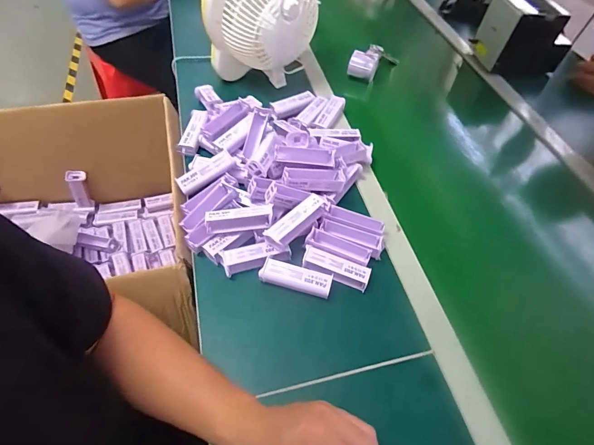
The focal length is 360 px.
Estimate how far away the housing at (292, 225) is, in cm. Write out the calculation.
Edges: (269, 244), (325, 200)
Real span ≈ 10.7 cm
Span in the image = √((325 - 269)² + (244 - 200)²) = 71 px
Distance from the camera = focal length · real span / span in the image = 360 · 10.7 / 71 = 54.3 cm
